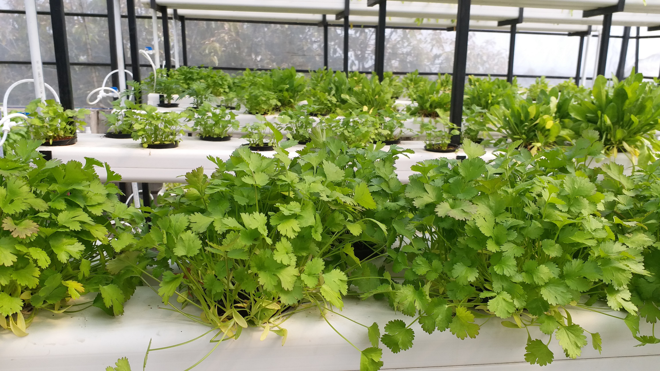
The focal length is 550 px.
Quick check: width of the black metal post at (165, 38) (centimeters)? approximately 5cm
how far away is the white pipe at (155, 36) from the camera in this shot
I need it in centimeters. approximately 388cm
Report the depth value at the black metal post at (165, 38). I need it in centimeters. approximately 422cm
